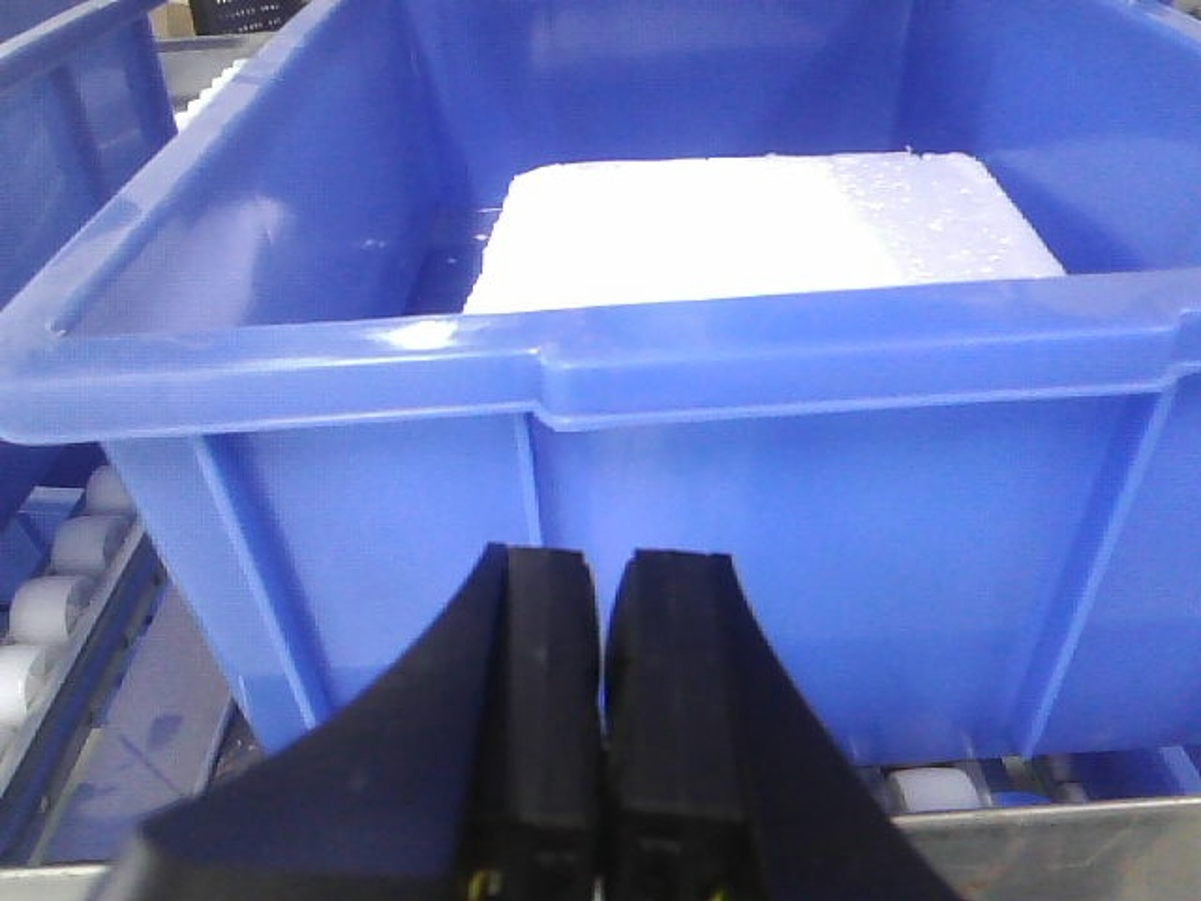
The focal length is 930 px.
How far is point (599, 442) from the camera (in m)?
0.204
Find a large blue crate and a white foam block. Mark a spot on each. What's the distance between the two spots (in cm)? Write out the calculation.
Large blue crate: at (751, 472), depth ≈ 21.2 cm
White foam block: at (751, 226), depth ≈ 43.2 cm
Offset across the image ≈ 10.8 cm
Depth offset = 43.2 - 21.2 = 22.0 cm
Straight-line distance = sqrt(offset across the image^2 + depth offset^2) = sqrt(10.8^2 + 22.0^2) = 24.5 cm
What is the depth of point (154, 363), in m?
0.179
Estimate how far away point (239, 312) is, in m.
0.285
